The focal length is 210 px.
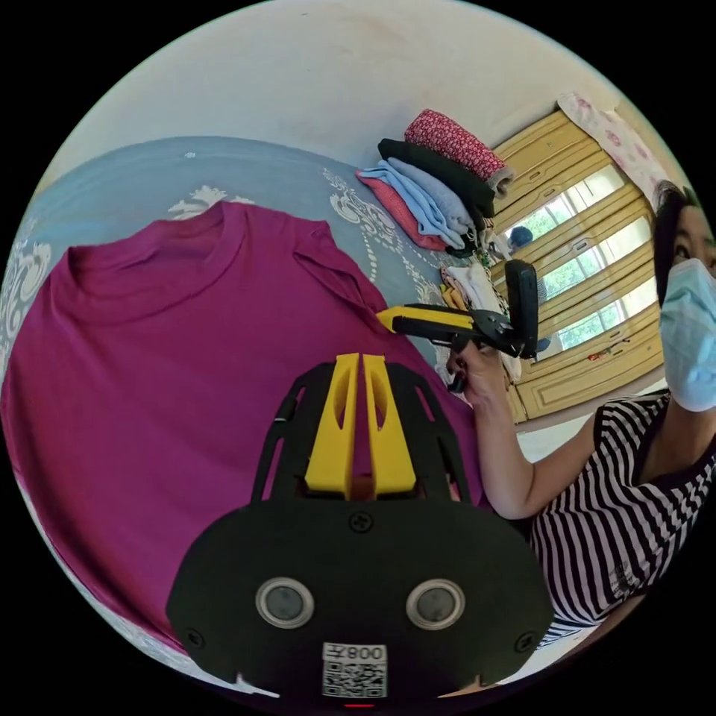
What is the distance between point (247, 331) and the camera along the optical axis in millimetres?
238

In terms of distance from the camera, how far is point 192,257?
21.4 cm

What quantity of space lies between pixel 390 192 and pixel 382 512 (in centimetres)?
92.5

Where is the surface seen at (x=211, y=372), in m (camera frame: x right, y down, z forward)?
(-0.171, 0.009, 0.199)

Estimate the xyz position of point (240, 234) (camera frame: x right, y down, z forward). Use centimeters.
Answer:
(-19.2, -20.4, 25.5)

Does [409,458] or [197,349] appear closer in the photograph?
[409,458]

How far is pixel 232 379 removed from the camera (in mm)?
211

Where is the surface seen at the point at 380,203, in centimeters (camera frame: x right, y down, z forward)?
(6.8, -65.2, 69.4)

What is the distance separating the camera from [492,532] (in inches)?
1.61

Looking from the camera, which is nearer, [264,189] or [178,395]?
[178,395]

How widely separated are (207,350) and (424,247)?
0.845 meters

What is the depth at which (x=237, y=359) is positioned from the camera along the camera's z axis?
0.727ft

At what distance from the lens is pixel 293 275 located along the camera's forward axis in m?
0.303

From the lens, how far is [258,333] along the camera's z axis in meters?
0.245

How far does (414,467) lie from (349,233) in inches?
21.72

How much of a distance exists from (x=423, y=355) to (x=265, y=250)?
372 millimetres

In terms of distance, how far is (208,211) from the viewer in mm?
224

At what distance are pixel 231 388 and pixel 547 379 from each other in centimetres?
214.8

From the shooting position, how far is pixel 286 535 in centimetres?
4.3

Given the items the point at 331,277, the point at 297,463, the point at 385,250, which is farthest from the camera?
the point at 385,250

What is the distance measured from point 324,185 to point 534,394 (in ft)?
7.139

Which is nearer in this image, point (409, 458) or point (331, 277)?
point (409, 458)

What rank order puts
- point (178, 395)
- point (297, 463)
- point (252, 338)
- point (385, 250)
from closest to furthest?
point (297, 463), point (178, 395), point (252, 338), point (385, 250)
